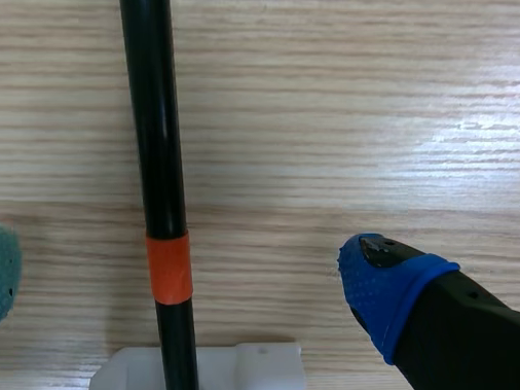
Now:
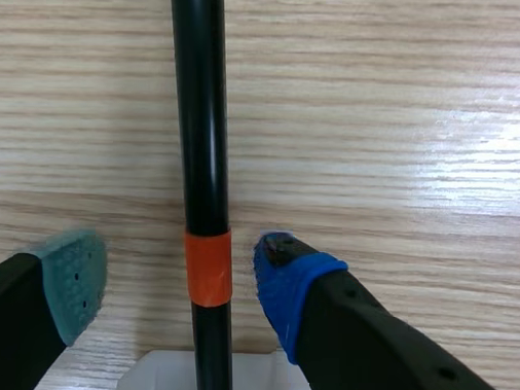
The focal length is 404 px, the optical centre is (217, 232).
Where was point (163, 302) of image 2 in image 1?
[131, 301]
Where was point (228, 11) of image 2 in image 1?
[179, 28]
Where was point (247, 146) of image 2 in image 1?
[202, 153]
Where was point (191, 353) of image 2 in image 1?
[158, 349]
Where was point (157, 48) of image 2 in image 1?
[114, 64]
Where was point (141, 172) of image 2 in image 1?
[103, 179]
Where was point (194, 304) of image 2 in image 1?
[157, 302]
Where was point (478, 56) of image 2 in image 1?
[408, 67]
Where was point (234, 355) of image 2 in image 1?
[199, 349]
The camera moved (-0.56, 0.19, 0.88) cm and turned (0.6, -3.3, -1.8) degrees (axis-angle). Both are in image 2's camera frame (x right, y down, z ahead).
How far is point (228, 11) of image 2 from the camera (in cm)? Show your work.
Match in image 1: (179, 28)
Lens distortion: small
Corrected for the turn = (179, 28) rotated by (-0.6, 3.3, 1.8) degrees = (209, 33)
Shift in y = 33 - 11 = 22 px
Pixels from centre = 33 - 232 = -199 px
Depth = (focal length · move down - pixels from centre · move ahead) / shift = (404 · 0.19 - (-199) · 0.88) / 22 = (76.76 - (-175.12)) / 22 = 251.88 / 22 = 11.4 cm
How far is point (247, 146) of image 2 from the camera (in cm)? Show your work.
Match in image 1: (202, 153)
Lens distortion: small
Corrected for the turn = (202, 153) rotated by (-0.6, 3.3, 1.8) degrees = (228, 157)
Shift in x = 228 - 247 = -19 px
Pixels from centre = 228 - 217 = 11 px
Depth = (focal length · move right - pixels from centre · move ahead) / shift = (404 · (-0.56) - 11 · 0.88) / (-19) = (-226.24 - 9.68) / (-19) = -235.92 / (-19) = 12.4 cm
